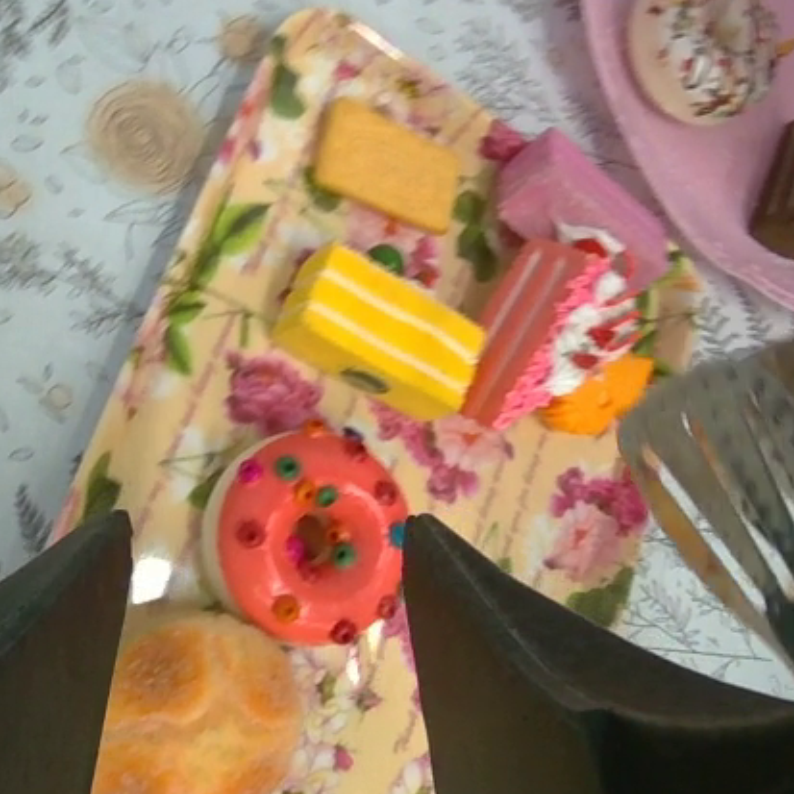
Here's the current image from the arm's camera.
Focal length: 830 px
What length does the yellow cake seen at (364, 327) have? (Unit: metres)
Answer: Around 0.068 m
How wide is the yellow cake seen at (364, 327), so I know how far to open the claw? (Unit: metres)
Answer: Around 0.038 m
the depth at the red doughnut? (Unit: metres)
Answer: Around 0.249 m
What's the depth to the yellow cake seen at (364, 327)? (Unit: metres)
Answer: Around 0.266 m
